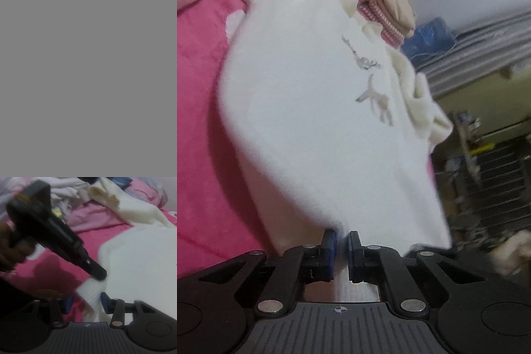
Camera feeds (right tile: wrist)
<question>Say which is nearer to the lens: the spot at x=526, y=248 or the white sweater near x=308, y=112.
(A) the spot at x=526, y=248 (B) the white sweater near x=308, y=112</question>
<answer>B</answer>
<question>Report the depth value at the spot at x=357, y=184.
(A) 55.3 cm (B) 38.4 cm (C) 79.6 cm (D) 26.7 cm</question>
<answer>D</answer>
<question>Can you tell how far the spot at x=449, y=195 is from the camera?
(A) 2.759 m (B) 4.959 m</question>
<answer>A</answer>
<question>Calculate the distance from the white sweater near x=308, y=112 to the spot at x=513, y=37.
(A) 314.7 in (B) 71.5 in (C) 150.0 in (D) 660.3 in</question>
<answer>B</answer>
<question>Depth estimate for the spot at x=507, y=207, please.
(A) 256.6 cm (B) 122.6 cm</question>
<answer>A</answer>
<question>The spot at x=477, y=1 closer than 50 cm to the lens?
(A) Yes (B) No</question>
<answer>B</answer>
